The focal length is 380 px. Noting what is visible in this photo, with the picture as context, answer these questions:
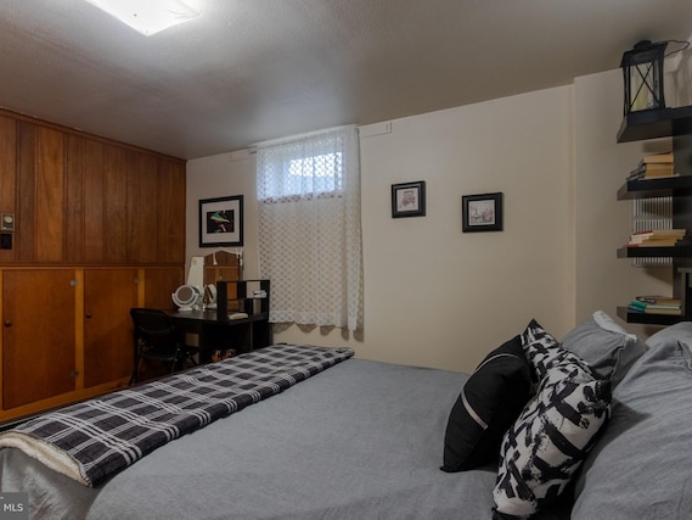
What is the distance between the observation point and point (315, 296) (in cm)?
332

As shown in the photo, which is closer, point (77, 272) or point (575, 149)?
point (575, 149)

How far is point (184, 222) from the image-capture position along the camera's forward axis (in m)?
4.12

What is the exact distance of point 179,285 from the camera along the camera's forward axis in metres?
4.07

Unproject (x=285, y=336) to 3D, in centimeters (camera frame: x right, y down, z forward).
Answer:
(-58, 72, 352)

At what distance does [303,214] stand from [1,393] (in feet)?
8.66

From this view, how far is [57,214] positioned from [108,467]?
2.81 metres

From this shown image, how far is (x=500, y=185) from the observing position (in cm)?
269

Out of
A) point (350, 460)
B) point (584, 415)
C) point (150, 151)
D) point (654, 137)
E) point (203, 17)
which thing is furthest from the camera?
point (150, 151)

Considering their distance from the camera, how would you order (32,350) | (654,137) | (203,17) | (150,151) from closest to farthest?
1. (203,17)
2. (654,137)
3. (32,350)
4. (150,151)

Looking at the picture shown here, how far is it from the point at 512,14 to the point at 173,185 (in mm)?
3474

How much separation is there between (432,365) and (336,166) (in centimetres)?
180

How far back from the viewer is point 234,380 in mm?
1793

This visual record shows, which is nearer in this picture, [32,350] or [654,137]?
[654,137]

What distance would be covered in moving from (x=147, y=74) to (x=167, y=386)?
72.2 inches

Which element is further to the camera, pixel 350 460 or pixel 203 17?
pixel 203 17

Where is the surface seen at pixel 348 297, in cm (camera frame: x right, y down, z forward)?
(2, 32, 316)

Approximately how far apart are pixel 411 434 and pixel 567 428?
0.59 meters

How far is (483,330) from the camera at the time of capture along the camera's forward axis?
274cm

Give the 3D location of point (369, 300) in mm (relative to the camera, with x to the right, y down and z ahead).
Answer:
(189, 335, 3139)

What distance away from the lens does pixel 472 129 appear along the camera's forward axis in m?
2.75

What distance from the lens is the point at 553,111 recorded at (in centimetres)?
253

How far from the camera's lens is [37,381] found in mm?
2854
